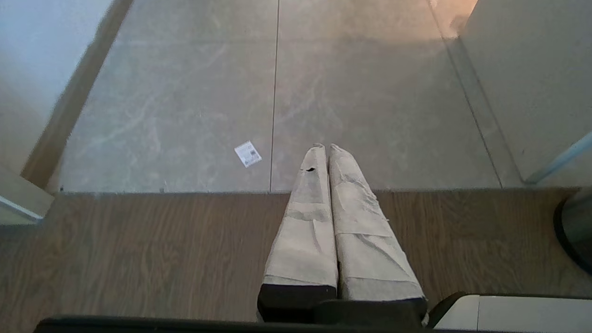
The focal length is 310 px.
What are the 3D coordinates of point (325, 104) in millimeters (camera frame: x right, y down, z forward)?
(90, -196, 967)

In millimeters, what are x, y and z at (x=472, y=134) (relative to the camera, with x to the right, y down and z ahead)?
(522, -96, 902)

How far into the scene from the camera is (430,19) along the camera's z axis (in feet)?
3.933

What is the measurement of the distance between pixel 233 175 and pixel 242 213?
4.61 inches

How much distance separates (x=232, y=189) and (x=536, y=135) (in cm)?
79.5

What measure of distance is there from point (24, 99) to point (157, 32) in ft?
1.764

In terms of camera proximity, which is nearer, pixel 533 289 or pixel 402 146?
pixel 533 289

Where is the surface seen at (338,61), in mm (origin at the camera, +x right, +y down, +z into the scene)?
(148, -367, 1072)

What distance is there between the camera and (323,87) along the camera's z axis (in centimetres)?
100.6

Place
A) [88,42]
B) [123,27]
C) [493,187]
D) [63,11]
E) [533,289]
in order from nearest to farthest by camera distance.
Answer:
[533,289]
[493,187]
[63,11]
[88,42]
[123,27]

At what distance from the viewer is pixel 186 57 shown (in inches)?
42.76

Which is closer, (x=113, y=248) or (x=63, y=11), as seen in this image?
(x=113, y=248)

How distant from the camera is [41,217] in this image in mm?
759

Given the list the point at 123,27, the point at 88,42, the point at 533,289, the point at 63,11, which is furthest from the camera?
the point at 123,27

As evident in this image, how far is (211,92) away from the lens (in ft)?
3.265

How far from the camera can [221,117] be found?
940mm

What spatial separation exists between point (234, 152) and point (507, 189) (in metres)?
0.751

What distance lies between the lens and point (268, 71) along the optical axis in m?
1.045

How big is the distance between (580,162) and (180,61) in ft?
4.186

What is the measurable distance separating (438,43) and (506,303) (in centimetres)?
97.8

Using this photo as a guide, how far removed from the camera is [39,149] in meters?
0.809

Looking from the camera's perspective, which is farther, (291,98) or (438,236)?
(291,98)

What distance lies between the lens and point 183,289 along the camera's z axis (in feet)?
2.227
